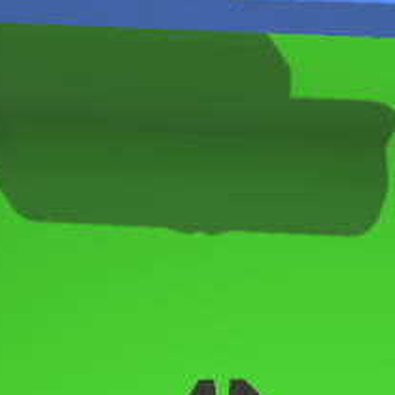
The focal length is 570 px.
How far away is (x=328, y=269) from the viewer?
0.282m

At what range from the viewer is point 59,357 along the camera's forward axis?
277 mm

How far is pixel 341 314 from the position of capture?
0.895 ft

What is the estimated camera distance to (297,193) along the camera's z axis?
0.299 m

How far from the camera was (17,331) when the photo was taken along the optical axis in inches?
11.20

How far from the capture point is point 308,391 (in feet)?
0.854
